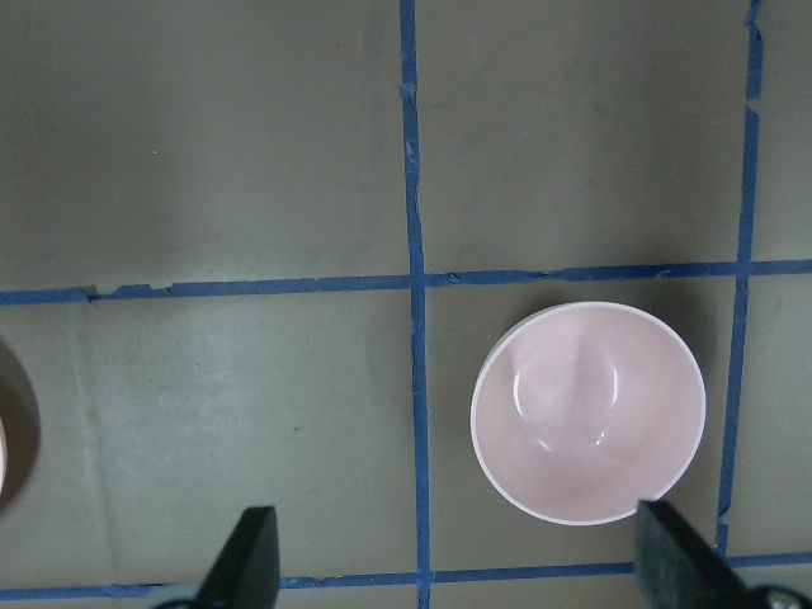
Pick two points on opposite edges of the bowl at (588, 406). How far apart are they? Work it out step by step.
Actual size ≈ 14.9 cm
Opposite edges: (588, 302), (588, 524)
Apparent size = 524 − 302 = 222 px
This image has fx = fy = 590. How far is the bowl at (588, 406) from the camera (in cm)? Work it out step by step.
Depth = focal length × actual size / apparent size = 590 × 14.9 / 222 = 39.6 cm
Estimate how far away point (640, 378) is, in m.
0.422
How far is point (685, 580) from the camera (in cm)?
11.9
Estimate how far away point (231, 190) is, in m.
0.406
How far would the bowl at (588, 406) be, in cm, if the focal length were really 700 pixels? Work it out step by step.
Depth = focal length × actual size / apparent size = 700 × 14.9 / 222 = 47.0 cm
